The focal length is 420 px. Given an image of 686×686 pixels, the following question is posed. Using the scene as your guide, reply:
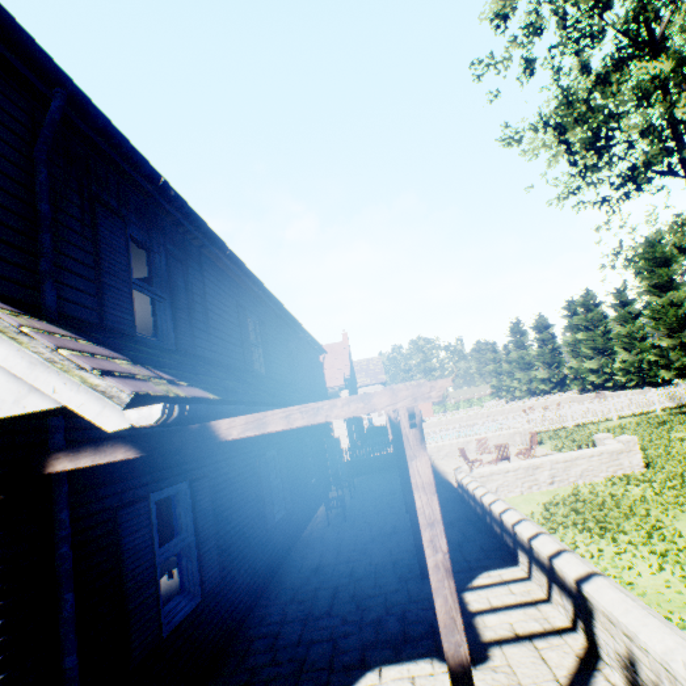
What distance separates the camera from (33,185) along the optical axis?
13.9ft

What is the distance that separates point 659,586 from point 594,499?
4.19 meters

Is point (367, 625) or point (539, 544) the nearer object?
point (539, 544)

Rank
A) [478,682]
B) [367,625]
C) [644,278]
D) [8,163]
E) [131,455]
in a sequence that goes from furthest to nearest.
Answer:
[644,278] → [367,625] → [478,682] → [8,163] → [131,455]

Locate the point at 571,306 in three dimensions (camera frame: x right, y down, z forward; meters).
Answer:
(27.71, -4.41, 49.27)

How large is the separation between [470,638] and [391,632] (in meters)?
1.12

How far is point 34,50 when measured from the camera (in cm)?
398

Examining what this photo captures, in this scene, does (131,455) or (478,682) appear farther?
(478,682)

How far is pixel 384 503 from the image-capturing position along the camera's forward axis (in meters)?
14.1

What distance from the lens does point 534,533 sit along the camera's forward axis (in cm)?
620

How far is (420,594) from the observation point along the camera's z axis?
6824 mm

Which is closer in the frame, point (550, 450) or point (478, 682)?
point (478, 682)

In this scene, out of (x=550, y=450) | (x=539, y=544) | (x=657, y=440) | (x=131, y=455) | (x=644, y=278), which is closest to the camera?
(x=131, y=455)

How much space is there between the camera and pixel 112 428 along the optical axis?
10.0 feet

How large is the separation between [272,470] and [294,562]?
7.38ft

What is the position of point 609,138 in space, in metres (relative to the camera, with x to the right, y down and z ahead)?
(9.49, -7.26, 14.39)

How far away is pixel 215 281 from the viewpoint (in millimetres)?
8914

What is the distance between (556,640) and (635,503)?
5965 mm

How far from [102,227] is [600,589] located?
689cm

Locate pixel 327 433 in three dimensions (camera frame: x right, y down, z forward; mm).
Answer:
(-722, 4518, 20971)

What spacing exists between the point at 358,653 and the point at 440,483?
10787 mm

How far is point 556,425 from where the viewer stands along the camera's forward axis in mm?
24720

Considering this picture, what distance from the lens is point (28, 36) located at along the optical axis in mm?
3894
